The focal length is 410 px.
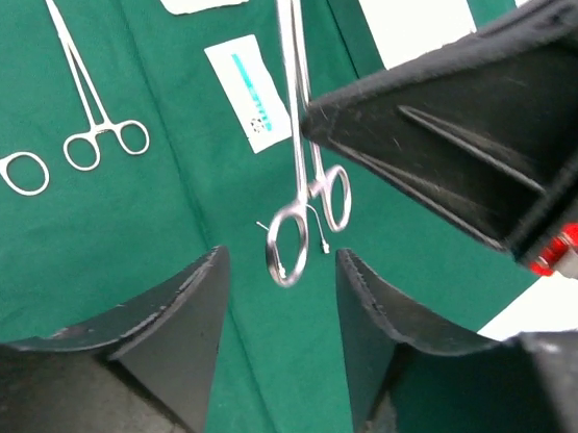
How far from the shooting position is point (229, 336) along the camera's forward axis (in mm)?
322

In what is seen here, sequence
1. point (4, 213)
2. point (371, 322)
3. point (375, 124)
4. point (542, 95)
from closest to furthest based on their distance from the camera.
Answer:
point (371, 322), point (542, 95), point (375, 124), point (4, 213)

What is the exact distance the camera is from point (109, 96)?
292mm

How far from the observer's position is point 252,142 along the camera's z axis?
0.345 m

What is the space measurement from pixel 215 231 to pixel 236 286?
47 mm

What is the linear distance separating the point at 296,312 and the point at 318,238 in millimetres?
68

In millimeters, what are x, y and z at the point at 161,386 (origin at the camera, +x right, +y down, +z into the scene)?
(-24, 32, 77)

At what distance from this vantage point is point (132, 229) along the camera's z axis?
0.293 metres

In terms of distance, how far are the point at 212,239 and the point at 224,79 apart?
0.434 ft

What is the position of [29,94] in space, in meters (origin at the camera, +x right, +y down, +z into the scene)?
(-0.170, -0.080, 0.267)

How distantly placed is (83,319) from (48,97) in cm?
15.0

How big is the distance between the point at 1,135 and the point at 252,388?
252 mm

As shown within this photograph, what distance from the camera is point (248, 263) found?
0.335 meters

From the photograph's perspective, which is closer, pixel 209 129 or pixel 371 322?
pixel 371 322

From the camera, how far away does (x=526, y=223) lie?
118 mm

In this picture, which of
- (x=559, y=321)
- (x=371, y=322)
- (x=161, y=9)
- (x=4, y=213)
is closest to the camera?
(x=371, y=322)

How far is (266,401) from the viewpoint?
0.334 metres

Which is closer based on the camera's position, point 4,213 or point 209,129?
point 4,213

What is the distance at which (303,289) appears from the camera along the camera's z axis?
359 millimetres

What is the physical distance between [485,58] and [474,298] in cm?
42.1

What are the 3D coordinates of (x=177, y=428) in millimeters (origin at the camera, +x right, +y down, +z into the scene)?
(-23, 45, 87)

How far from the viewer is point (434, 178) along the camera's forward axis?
0.440ft

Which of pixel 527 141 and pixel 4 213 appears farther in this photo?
pixel 4 213
